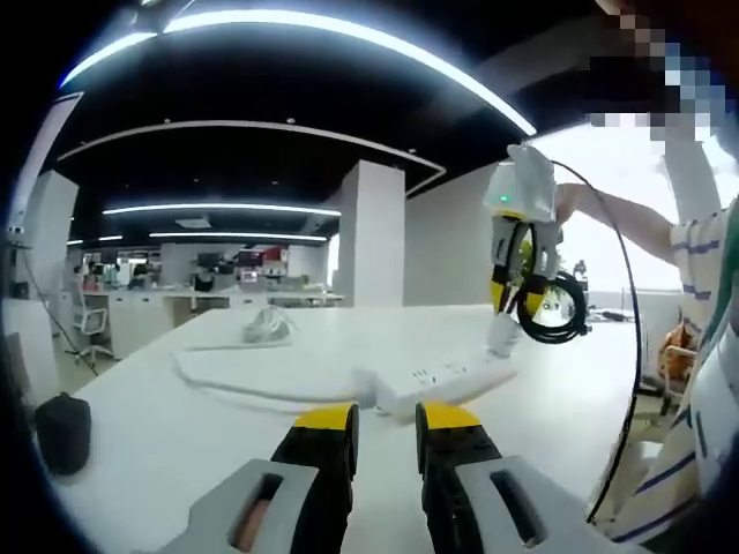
(1) closer one? the surface at (221, 392) / the surface at (360, 296)
Solution: The surface at (221, 392).
(2) dist the surface at (352, 293) to the surface at (214, 349) (centimetres)?
Solution: Roughly 265.4 cm.
(3) Along the viewing direction, how far away is the surface at (214, 349) (centimetres)?
Solution: The camera is 27.7 cm from the surface at (214, 349).
(4) Quick one: depth of the surface at (352, 293) (centimetres)?
Solution: Maybe 292.7 cm.
(5) How far off is the surface at (514, 448) from whoever took this picture (centimetres)?
Solution: Maybe 13.7 cm.
(6) Now find how far the surface at (360, 296) is from the surface at (221, 392). In centimetres, please.
Solution: Roughly 277.1 cm.
